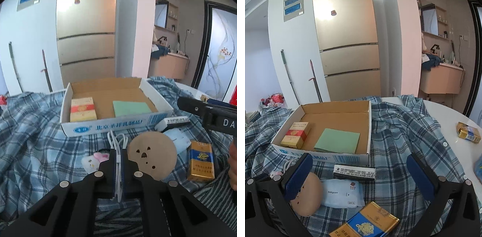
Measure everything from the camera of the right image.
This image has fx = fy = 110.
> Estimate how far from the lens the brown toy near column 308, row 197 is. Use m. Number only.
0.116
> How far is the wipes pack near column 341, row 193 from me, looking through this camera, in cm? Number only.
13.3
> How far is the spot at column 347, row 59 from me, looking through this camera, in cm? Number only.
89.2
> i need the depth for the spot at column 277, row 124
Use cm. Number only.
33.0
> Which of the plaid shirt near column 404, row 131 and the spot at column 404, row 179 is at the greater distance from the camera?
plaid shirt near column 404, row 131
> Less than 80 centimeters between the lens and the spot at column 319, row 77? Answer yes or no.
no
